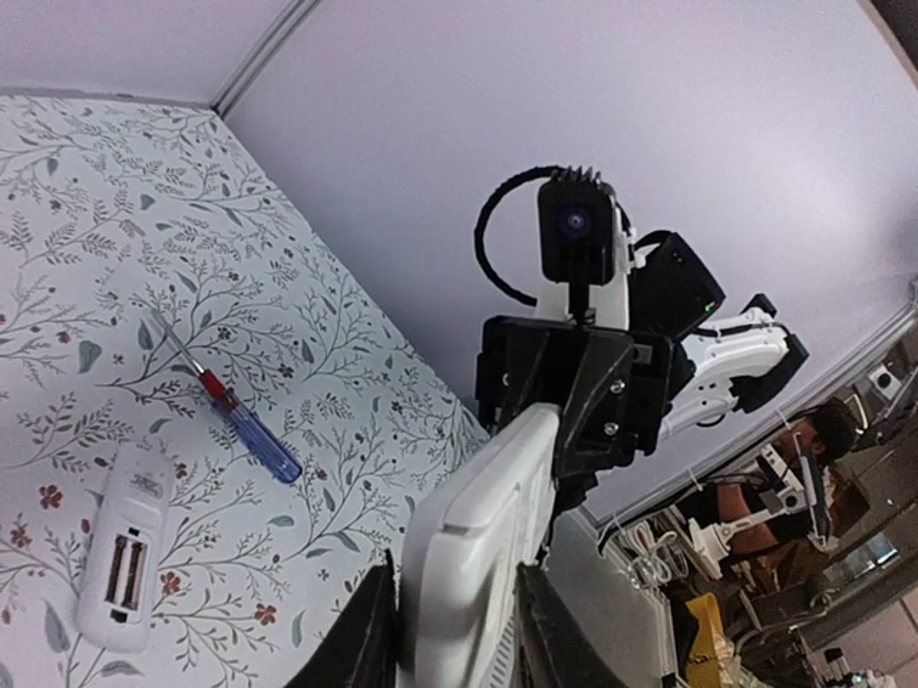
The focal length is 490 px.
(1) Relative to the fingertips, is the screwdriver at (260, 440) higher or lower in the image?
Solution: higher
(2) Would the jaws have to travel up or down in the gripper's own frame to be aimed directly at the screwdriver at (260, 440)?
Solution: down
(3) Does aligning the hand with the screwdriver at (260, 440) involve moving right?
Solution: no
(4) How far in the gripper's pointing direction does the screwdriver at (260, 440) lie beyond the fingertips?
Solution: 0.242 m
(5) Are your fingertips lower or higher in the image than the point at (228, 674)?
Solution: higher
